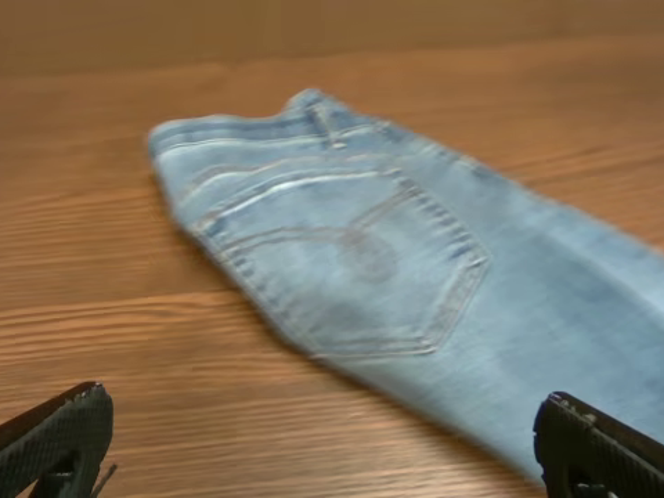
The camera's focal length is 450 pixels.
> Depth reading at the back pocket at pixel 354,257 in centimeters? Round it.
24 cm.
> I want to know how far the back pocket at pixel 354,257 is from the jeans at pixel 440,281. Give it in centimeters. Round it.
5 cm.
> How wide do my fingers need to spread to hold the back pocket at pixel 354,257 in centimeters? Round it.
12 cm.
